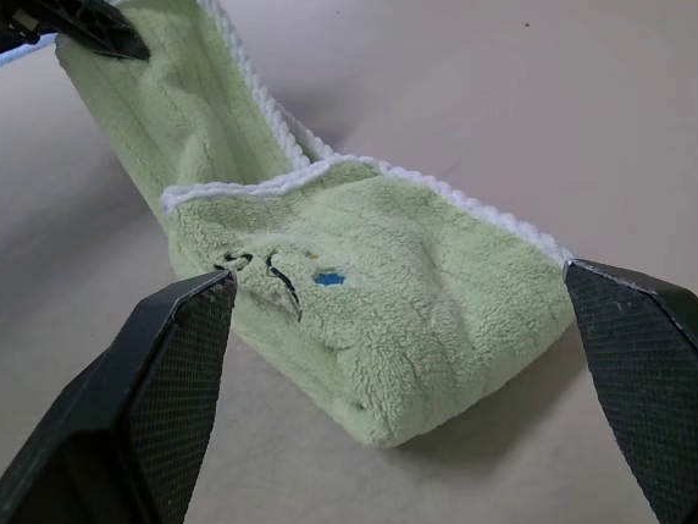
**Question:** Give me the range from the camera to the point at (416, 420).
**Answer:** 13.9cm.

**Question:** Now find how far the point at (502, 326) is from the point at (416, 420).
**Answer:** 4.1cm.

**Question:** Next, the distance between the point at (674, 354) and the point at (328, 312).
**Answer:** 9.8cm.

